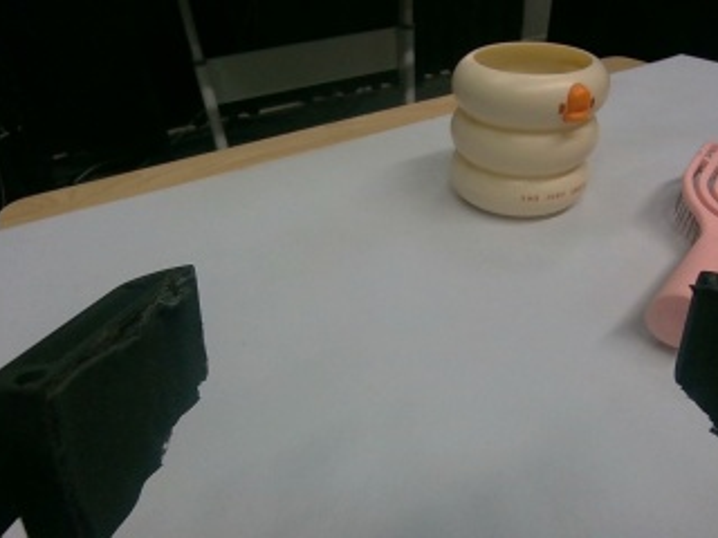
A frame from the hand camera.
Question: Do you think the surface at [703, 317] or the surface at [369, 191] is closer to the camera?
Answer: The surface at [703, 317].

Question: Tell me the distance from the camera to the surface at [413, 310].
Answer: 27.8cm.

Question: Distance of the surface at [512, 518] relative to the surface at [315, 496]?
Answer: 7.8cm.

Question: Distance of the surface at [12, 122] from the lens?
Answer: 162.5cm.

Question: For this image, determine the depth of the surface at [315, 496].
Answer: 19.8cm.

